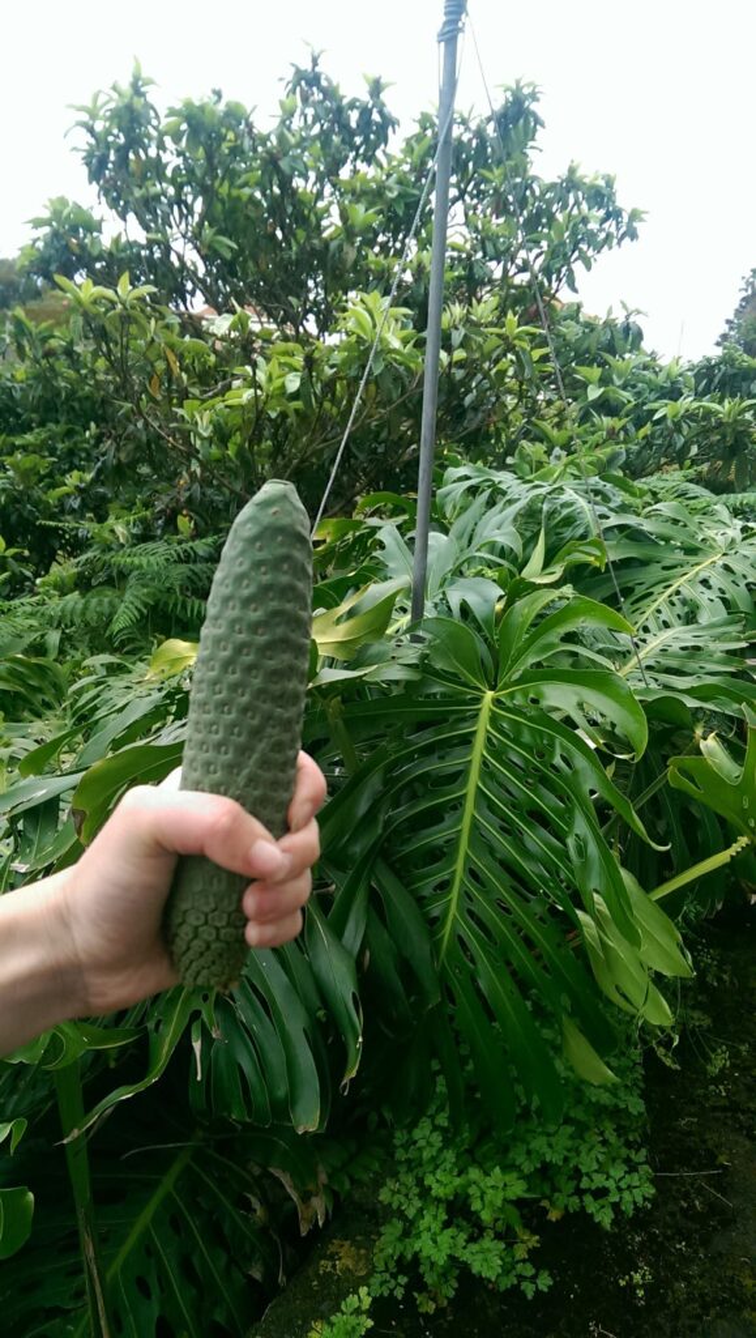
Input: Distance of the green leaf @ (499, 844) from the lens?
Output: 42.1 in
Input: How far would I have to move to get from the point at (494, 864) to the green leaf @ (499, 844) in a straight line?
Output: 0.9 in
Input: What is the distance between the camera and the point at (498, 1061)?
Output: 40.1 in
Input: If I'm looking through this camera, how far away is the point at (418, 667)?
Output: 40.5 in
